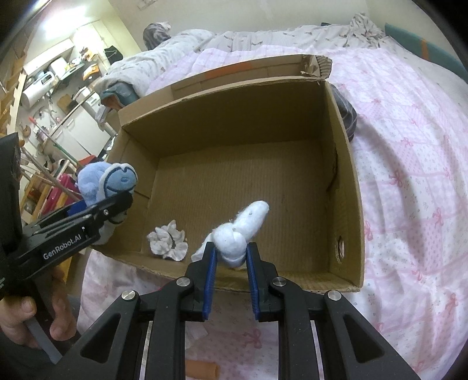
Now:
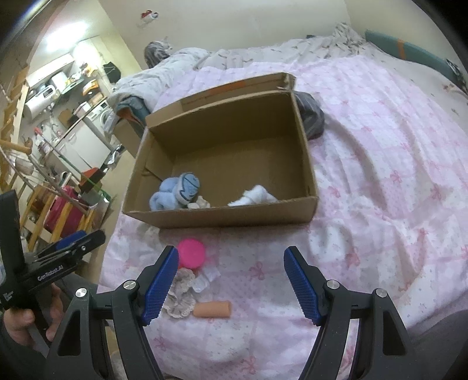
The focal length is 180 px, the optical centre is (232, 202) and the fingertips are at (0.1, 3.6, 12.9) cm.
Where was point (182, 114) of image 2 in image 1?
[168, 105]
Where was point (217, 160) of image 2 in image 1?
[211, 168]
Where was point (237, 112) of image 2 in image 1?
[240, 104]
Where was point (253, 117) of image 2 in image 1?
[263, 111]
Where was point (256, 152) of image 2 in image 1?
[264, 161]
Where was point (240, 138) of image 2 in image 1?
[244, 139]
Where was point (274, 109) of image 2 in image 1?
[294, 102]
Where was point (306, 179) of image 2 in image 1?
[336, 217]
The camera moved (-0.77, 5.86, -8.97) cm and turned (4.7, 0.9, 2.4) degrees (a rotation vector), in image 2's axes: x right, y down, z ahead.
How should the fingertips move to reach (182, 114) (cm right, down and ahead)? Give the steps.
Same point in image 1: (168, 105)
Lens distortion: too large to triangulate
Estimated depth ≈ 28.9 cm
Right of the camera ≈ -9.0 cm
Down from the camera ≈ -15.9 cm
Offset = (right, down, depth) - fingertips = (-9.0, -15.9, 28.9) - (0.1, 3.6, 12.9) = (-9.1, -19.5, 16.0) cm
Between the fingers? no
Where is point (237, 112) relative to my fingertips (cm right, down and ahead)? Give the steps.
Same point in image 1: (240, 104)
Lens distortion: too large to triangulate
Estimated depth ≈ 27.9 cm
Right of the camera ≈ 0.8 cm
Down from the camera ≈ -15.3 cm
Offset = (right, down, depth) - fingertips = (0.8, -15.3, 27.9) - (0.1, 3.6, 12.9) = (0.7, -18.9, 15.0) cm
Between the fingers? no
